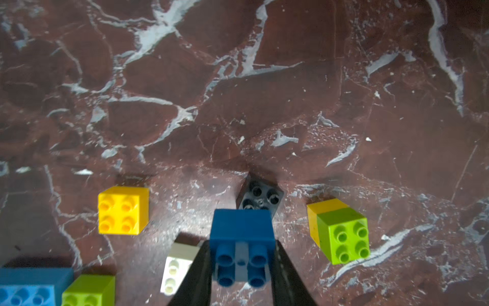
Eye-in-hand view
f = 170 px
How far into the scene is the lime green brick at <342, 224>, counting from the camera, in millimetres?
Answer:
135 millimetres
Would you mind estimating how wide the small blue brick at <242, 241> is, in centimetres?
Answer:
3.1 centimetres
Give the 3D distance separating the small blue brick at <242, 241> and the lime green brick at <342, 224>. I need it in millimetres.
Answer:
96 millimetres
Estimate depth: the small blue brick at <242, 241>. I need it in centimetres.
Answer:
8.4 centimetres
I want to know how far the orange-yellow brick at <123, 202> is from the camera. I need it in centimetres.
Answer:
13.8 centimetres
